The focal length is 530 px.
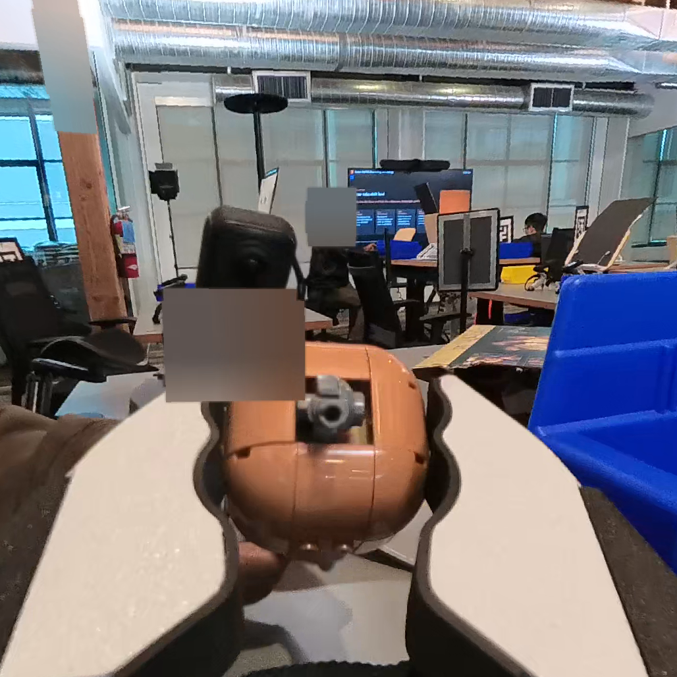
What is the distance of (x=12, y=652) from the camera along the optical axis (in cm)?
5.8

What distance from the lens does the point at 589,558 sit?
0.248 ft

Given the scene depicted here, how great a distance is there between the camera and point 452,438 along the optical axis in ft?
0.34

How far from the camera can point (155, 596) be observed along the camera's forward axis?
0.217 ft

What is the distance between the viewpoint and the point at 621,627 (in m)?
0.07

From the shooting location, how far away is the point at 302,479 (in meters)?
0.10

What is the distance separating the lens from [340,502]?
103 millimetres

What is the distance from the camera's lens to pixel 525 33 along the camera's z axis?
540.9 cm
